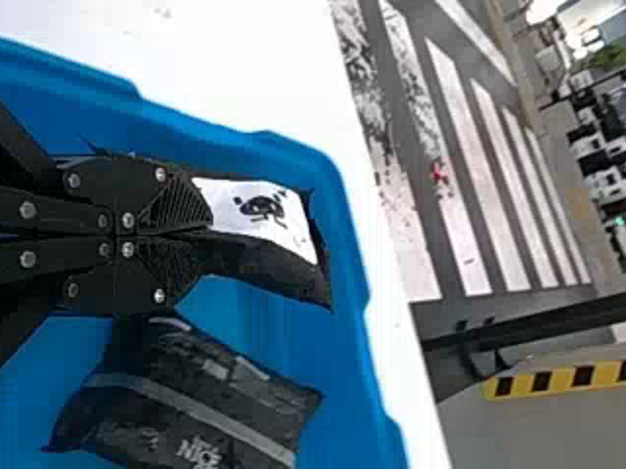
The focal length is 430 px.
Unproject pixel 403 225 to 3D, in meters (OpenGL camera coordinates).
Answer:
(0.470, 0.045, -2.159)

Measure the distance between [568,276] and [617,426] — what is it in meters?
2.983

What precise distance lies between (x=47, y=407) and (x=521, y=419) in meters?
2.321

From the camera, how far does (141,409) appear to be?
20.9 centimetres

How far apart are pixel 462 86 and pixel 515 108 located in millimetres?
1972

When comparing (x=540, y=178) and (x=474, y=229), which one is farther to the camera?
(x=540, y=178)

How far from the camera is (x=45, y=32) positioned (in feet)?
0.928

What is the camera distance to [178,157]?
0.890 feet

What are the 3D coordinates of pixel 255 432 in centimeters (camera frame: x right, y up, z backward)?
(-3.1, -11.0, -23.7)

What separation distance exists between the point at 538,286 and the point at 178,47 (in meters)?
3.773

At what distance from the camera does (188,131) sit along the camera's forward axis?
0.256 metres

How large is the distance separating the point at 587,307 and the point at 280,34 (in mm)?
1201

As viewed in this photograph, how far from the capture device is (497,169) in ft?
12.377

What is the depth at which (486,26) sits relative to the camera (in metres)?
5.567

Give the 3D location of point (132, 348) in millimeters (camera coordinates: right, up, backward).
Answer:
(-91, -58, -222)

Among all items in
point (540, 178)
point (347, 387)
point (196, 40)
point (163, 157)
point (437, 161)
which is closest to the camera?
point (163, 157)

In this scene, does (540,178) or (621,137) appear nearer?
(540,178)

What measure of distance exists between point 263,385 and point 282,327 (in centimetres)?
8.2

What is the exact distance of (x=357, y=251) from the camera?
12.51 inches

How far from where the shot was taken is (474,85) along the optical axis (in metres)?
4.141

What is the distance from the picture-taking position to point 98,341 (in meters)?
0.238

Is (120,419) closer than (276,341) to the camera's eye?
Yes

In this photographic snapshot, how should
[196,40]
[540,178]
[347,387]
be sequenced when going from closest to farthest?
[347,387] < [196,40] < [540,178]
